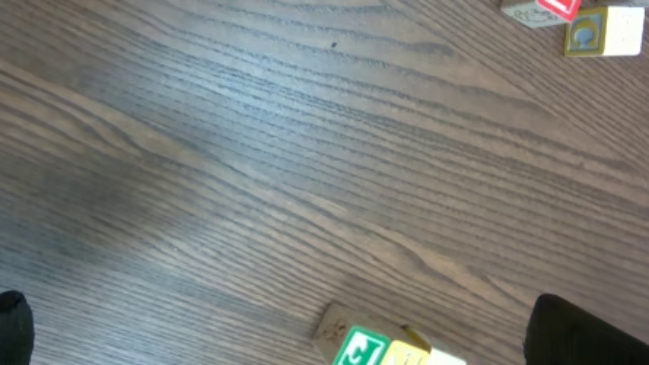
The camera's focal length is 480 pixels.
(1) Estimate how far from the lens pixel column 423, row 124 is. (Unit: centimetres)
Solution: 30.4
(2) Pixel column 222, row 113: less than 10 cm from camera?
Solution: no
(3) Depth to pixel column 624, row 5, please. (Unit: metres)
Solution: 0.325
